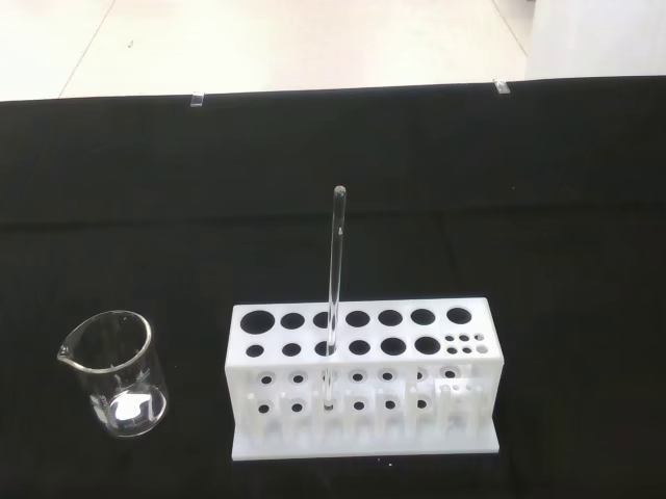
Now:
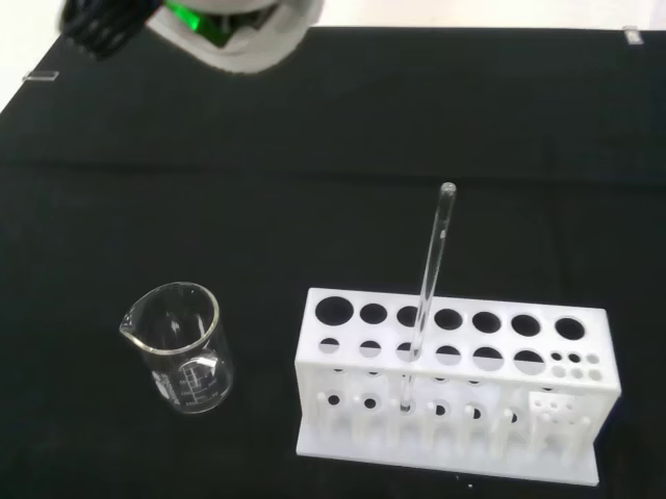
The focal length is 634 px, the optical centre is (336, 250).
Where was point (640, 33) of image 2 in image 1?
[506, 84]
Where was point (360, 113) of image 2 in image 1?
[270, 164]
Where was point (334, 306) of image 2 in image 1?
[257, 319]
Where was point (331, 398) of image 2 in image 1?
[261, 408]
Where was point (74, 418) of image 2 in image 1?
[15, 453]
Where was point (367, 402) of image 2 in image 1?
[295, 407]
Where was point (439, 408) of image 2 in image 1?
[359, 404]
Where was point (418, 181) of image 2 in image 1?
[327, 217]
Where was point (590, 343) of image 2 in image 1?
[476, 325]
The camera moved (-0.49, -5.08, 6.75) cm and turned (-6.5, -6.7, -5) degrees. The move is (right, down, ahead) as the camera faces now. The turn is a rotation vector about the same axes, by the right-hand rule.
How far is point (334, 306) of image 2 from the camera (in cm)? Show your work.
Same point in image 1: (257, 319)
Lens distortion: small
With the camera's turn undone = (257, 319) rotated by (6.5, 6.7, 5) degrees = (329, 243)
Shift in y = 243 − 306 = -63 px
Pixels from centre = 243 − 250 = -7 px
Depth = (focal length × move down − pixels from centre × move ahead) ÷ shift = (634 × (-5.08) − (-7) × 6.75) ÷ (-63) = (-3220.72 − (-47.25)) ÷ (-63) = -3173.47 ÷ (-63) = 50.4 cm
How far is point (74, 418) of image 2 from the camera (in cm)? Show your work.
Same point in image 1: (15, 453)
Lens distortion: small
With the camera's turn undone = (15, 453) rotated by (6.5, 6.7, 5) degrees = (98, 345)
Shift in y = 345 − 418 = -73 px
Pixels from centre = 345 − 250 = 95 px
Depth = (focal length × move down − pixels from centre × move ahead) ÷ shift = (634 × (-5.08) − 95 × 6.75) ÷ (-73) = (-3220.72 − 641.25) ÷ (-73) = -3861.97 ÷ (-73) = 52.9 cm
